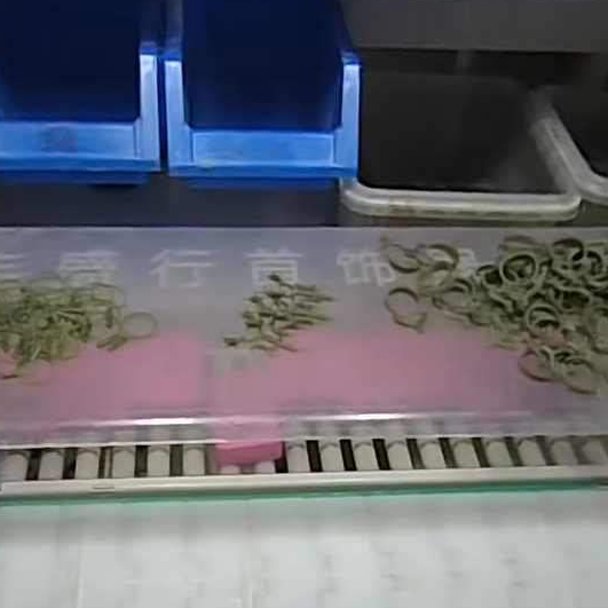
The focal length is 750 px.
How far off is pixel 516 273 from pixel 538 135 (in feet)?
0.579

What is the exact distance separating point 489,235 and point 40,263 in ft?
0.944

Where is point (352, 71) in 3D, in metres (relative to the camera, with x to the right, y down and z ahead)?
(0.029, -0.140, 0.515)

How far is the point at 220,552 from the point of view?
421 mm

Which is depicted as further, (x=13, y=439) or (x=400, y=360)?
(x=400, y=360)

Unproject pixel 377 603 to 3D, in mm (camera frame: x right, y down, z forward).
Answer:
(42, 171, 404)

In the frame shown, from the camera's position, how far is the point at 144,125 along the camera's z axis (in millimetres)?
494

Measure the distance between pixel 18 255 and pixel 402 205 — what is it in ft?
0.816

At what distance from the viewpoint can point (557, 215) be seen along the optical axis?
1.751 ft

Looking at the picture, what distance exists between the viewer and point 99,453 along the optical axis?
0.487 m

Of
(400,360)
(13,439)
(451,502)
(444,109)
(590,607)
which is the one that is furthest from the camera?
(444,109)

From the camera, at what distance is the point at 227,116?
2.038 feet

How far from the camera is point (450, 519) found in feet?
1.492

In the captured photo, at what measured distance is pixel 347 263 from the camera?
493 millimetres

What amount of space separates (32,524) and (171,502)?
0.084m

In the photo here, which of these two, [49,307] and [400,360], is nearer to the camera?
[49,307]

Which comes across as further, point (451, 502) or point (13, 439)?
point (451, 502)

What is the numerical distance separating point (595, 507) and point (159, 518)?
0.906 ft

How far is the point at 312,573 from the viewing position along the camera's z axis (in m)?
0.414

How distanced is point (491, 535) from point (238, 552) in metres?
0.157

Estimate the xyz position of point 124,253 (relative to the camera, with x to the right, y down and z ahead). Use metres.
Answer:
(-0.113, -0.028, 0.480)

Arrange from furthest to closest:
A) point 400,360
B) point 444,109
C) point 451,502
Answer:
point 444,109 → point 400,360 → point 451,502

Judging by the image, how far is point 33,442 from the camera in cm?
37.7
